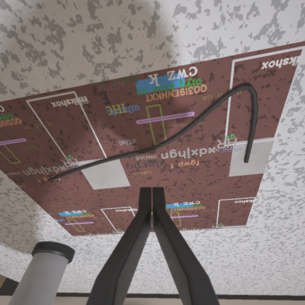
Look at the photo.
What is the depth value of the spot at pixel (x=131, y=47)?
13.0 cm

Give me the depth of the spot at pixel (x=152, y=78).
14.3 cm

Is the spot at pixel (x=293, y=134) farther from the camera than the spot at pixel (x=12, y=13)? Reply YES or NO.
YES

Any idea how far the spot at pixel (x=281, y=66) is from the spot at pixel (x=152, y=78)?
10.4 cm

